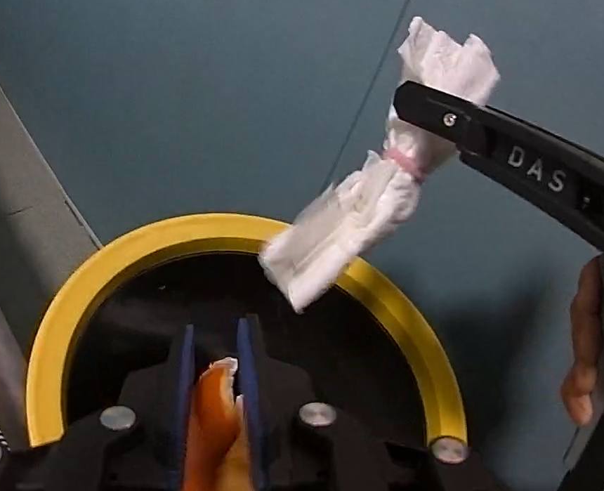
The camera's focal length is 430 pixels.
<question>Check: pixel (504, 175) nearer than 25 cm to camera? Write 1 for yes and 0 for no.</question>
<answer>1</answer>
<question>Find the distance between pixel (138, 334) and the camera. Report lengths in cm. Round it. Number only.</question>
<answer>28</answer>
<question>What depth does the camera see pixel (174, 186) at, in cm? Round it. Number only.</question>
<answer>62</answer>
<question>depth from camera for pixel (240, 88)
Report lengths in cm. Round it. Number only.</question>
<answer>47</answer>
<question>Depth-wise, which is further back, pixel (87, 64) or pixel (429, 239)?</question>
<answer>pixel (87, 64)</answer>
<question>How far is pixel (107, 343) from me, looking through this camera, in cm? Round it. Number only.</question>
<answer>25</answer>
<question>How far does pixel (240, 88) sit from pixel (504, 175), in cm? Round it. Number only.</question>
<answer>42</answer>
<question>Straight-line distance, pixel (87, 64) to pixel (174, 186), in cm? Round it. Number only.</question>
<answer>33</answer>
